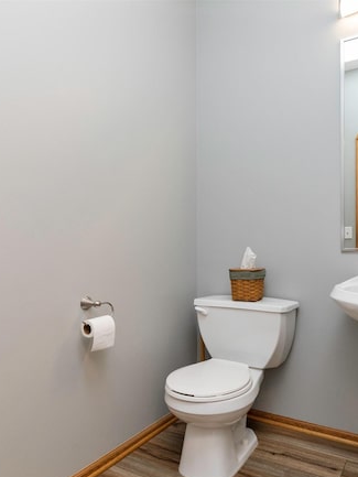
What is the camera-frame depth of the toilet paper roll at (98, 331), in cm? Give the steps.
Edges: (99, 316), (99, 351)
True span across the line of sight ≈ 13.6 cm
Apparent span = 351 - 316 = 35 px
Focal length ≈ 370 px
Depth = focal length × true span / apparent span = 370 × 13.6 / 35 = 143.8 cm
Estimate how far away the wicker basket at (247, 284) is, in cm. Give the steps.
Edges: (230, 284), (264, 284)
True span across the line of sight ≈ 16.8 cm
Apparent span = 264 - 230 = 34 px
Depth = focal length × true span / apparent span = 370 × 16.8 / 34 = 182.8 cm
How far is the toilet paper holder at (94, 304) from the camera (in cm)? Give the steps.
Edges: (79, 303), (113, 306)
True span across the line of sight ≈ 13.7 cm
Apparent span = √((113 - 79)² + (306 - 303)²) = 34 px
Depth = focal length × true span / apparent span = 370 × 13.7 / 34 = 149.1 cm
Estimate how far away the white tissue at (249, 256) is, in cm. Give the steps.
Edges: (250, 246), (245, 269)
True span across the line of sight ≈ 11.7 cm
Apparent span = √((250 - 245)² + (269 - 246)²) = 24 px
Depth = focal length × true span / apparent span = 370 × 11.7 / 24 = 180.4 cm
